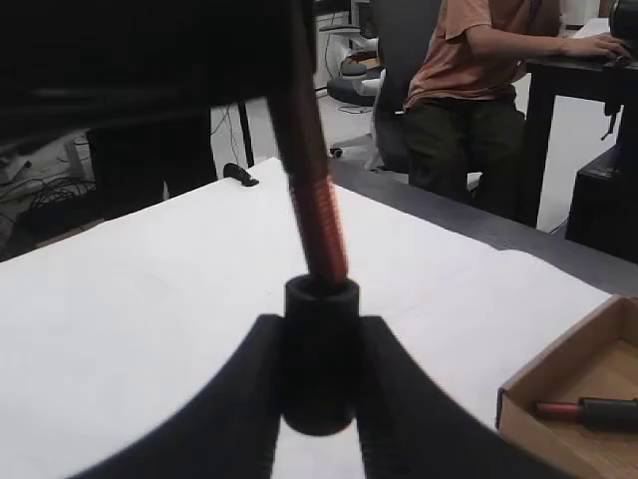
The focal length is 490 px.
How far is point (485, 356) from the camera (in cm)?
40.0
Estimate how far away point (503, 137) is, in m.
1.42
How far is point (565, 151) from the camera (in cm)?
232.3
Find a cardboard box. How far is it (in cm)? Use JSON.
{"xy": [590, 361], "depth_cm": 38.3}
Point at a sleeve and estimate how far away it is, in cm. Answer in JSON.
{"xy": [479, 15], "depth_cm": 139.1}
